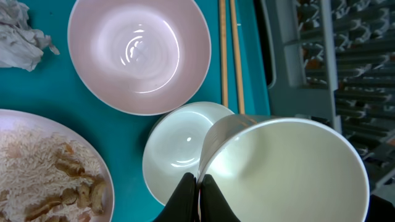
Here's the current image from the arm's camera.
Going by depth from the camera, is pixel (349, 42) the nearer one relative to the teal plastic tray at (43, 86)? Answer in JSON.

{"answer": false}

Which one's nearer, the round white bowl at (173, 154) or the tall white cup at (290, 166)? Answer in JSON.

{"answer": "tall white cup"}

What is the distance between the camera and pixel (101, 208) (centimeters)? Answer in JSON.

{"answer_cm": 21.4}

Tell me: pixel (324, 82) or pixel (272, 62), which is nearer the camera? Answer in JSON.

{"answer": "pixel (324, 82)"}

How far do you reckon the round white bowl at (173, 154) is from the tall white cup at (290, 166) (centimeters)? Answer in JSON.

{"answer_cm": 14.7}

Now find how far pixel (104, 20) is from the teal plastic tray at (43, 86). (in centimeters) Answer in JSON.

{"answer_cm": 8.5}

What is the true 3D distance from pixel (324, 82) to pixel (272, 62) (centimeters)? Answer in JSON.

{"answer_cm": 6.6}

